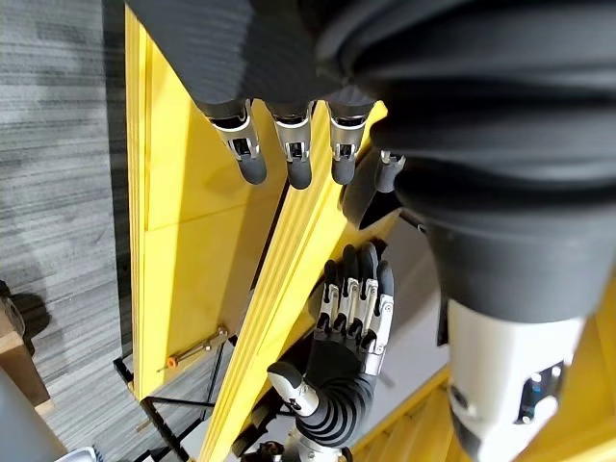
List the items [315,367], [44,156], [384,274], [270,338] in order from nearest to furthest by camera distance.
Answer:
[384,274] < [315,367] < [270,338] < [44,156]

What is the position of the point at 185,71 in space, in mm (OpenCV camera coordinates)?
(-34, -46, 79)

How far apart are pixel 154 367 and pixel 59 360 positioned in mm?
299

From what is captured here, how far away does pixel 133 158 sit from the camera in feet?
1.955

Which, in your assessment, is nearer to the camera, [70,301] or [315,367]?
[315,367]

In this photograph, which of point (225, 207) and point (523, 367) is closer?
point (523, 367)

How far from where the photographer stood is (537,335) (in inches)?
2.60

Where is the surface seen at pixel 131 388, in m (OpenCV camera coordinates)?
(-0.744, 0.566, 1.235)

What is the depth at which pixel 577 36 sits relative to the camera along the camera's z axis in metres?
0.039

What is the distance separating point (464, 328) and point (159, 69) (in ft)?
2.018

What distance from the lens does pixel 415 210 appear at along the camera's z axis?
0.226 ft

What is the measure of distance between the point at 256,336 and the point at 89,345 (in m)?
0.934

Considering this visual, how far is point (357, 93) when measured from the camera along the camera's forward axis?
0.093 meters

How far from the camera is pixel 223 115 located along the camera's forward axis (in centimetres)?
10.8

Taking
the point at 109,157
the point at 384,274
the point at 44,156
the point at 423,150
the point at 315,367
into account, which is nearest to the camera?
the point at 423,150

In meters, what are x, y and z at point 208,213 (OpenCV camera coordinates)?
(-0.296, -0.101, 0.842)

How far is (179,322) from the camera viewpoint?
108.6 centimetres

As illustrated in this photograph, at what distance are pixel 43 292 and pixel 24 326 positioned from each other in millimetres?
100

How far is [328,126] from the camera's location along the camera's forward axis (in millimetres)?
313

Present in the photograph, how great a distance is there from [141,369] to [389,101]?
4.190ft

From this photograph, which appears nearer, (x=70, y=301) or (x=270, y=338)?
(x=270, y=338)

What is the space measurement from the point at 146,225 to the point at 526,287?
0.774 m

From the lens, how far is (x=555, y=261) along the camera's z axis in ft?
0.180
